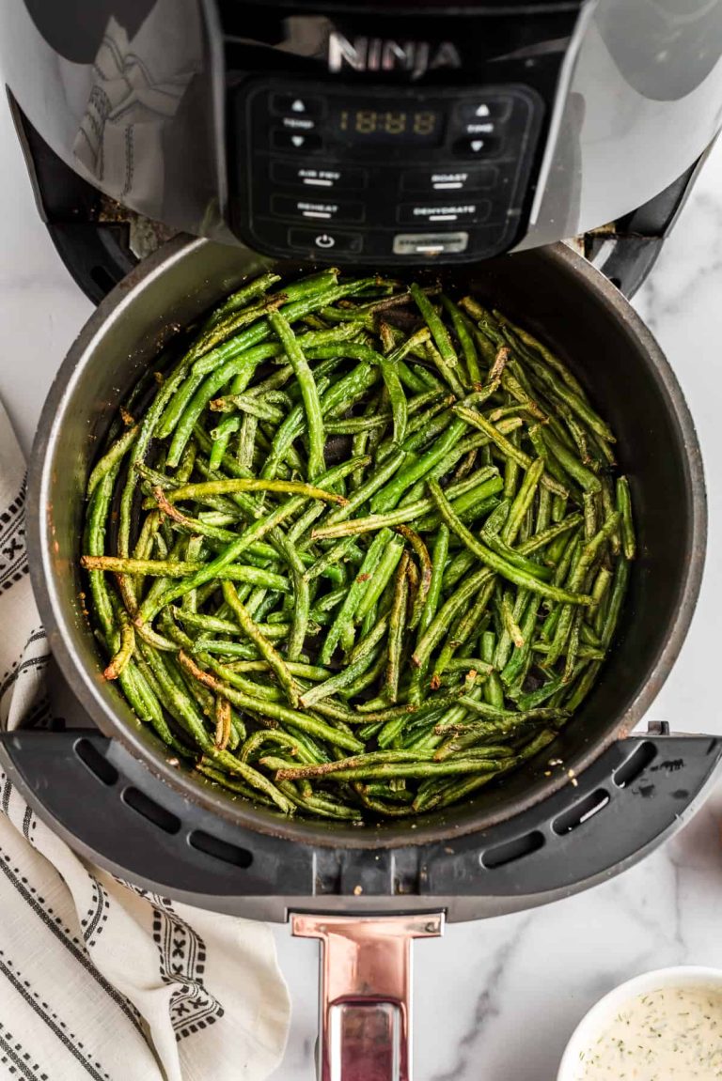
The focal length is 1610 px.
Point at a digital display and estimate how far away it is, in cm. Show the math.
Position in the image: (387, 124)
Edge pixels: (331, 121), (443, 127)
Apparent size = √((443 − 331)² + (127 − 121)²) = 112 px
Physical size ≈ 3.8 cm
Depth = focal length × physical size ÷ apparent size = 1610 × 3.8 ÷ 112 = 54.6 cm
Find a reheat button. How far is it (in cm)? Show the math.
Position in the image: (316, 208)
Edge pixels: (271, 205), (363, 213)
Apparent size = √((363 − 271)² + (213 − 205)²) = 92 px
Physical size ≈ 3.4 cm
Depth = focal length × physical size ÷ apparent size = 1610 × 3.4 ÷ 92 = 59.5 cm
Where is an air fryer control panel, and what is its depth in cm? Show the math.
Position in the image: (384, 170)
Edge pixels: (238, 172), (533, 165)
Apparent size = √((533 − 238)² + (172 − 165)²) = 295 px
Physical size ≈ 10.4 cm
Depth = focal length × physical size ÷ apparent size = 1610 × 10.4 ÷ 295 = 56.8 cm
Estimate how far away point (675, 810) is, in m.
0.68
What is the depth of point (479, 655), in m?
0.80
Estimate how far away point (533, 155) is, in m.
0.57
